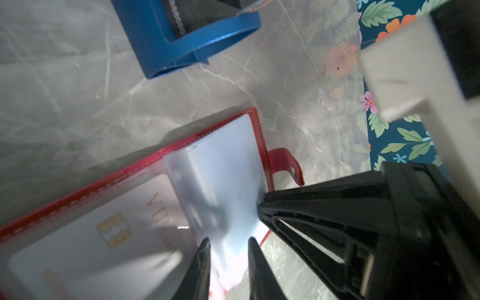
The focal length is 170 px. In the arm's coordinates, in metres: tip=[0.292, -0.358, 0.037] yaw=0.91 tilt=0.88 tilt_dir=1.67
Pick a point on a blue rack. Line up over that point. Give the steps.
Blue rack: at (165, 53)
Going straight down, the gripper lands at: (217, 236)
Error right in the image: about -0.043 m
Error up in the image: about 0.087 m
Image right, in the arm's axes = (cos(yaw), sin(yaw)) = (cos(0.91), sin(0.91)) = (0.614, 0.790)
Image up, in the arm's axes = (-sin(yaw), cos(yaw)) = (-0.790, 0.614)
Move = error right * image right + error up * image up = -0.043 * (0.614, 0.790) + 0.087 * (-0.790, 0.614) = (-0.095, 0.019) m
Goal = tip + move = (0.292, -0.358) + (-0.095, 0.019) = (0.197, -0.339) m
Length of the move = sqrt((-0.095)^2 + 0.019^2) = 0.097 m
Already lined up (within 0.02 m)? 0.097 >= 0.02, so no
